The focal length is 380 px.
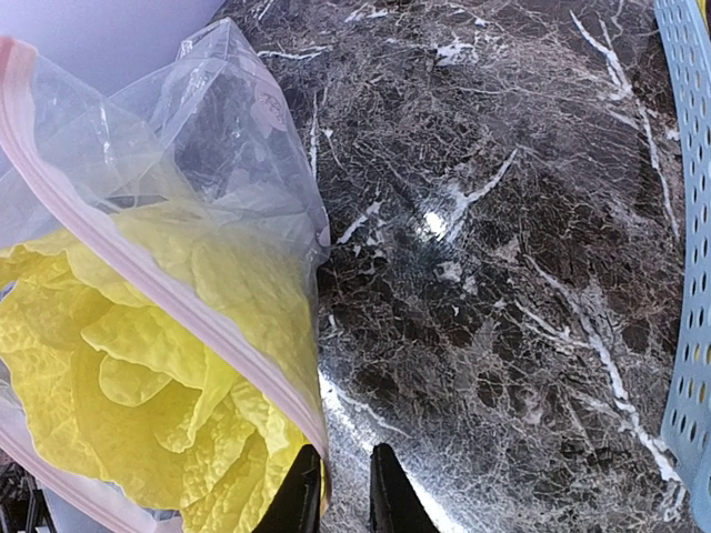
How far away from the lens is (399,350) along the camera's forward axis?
0.714 ft

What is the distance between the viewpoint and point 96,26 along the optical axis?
0.372m

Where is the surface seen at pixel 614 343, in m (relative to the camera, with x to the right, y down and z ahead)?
(0.137, 0.039, 0.157)

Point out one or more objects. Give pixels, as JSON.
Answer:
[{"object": "zipper", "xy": [222, 353]}]

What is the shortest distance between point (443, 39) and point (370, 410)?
0.860 ft

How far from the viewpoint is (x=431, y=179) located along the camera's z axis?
227 millimetres

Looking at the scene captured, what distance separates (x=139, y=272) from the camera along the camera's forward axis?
0.069m

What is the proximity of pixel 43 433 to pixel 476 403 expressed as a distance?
7.96 inches

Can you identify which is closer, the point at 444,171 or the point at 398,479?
the point at 398,479

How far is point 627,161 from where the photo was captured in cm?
16.6

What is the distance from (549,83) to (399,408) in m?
0.219

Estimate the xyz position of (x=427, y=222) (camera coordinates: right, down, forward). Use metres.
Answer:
(0.049, -0.027, 0.224)

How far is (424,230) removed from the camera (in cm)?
22.4

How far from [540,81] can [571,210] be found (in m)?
0.088

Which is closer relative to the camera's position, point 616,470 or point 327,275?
point 616,470

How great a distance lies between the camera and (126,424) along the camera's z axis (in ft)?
0.402

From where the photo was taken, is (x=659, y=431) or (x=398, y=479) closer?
(x=398, y=479)

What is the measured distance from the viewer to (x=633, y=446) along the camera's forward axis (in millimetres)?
139
